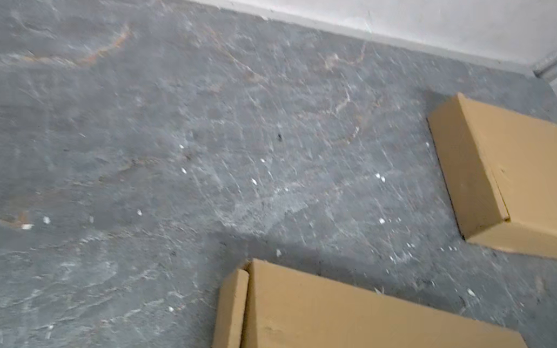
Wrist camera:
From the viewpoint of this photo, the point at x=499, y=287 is 18.3 in away.
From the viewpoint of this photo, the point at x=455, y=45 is 26.6 in away.
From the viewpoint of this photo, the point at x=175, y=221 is 12.2 in away.
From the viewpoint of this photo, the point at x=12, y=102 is 11.0 in away.
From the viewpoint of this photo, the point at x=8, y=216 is 9.7 in away.
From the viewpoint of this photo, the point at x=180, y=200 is 12.6 in away.
